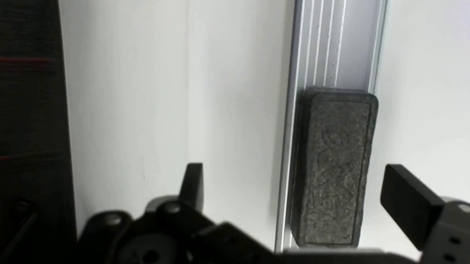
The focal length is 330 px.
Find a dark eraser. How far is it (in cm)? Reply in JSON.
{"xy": [338, 110], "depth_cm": 23.7}
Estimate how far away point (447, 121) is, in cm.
23.6
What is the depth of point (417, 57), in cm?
24.4
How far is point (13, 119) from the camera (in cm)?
99.7
